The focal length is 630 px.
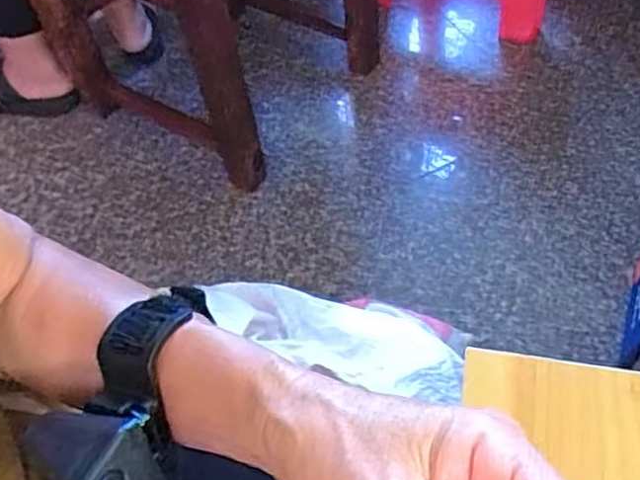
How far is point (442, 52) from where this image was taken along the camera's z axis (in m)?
1.30

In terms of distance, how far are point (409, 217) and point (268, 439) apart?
831 mm

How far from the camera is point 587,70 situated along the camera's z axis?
3.893 feet

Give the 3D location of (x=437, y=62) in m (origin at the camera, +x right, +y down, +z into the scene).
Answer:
(0.252, -0.375, 1.287)

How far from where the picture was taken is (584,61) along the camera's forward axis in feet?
3.94

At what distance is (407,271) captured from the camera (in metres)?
1.00

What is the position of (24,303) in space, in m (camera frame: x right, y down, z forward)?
(-0.139, 0.029, 0.331)

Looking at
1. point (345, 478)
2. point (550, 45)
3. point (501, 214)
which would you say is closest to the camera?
point (345, 478)

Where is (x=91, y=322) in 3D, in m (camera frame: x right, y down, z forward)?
(-0.103, 0.037, 0.316)

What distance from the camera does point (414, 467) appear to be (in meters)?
0.20

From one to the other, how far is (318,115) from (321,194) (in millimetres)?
195

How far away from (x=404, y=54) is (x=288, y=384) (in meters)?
1.17

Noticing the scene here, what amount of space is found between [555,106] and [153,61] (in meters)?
0.78

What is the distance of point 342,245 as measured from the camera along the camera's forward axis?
1034 millimetres

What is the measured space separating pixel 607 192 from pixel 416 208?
339 millimetres

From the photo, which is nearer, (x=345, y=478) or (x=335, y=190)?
(x=345, y=478)

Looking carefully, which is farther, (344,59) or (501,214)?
(344,59)

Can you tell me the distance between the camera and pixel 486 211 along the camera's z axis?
104.3cm

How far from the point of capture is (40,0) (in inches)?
42.80

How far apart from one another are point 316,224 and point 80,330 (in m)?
0.76

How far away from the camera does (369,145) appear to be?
45.46 inches

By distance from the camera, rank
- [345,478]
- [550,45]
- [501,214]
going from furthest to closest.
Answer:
[550,45] > [501,214] > [345,478]
